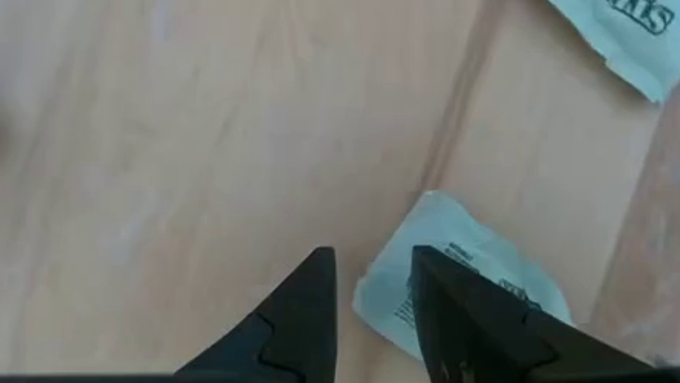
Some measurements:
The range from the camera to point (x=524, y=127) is 11.0 cm.
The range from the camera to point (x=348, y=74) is 11.0 cm.
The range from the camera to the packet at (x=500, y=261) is 10.8 cm.
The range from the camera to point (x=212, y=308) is 11.1 cm.
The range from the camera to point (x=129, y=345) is 11.1 cm.
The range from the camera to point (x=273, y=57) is 11.0 cm.
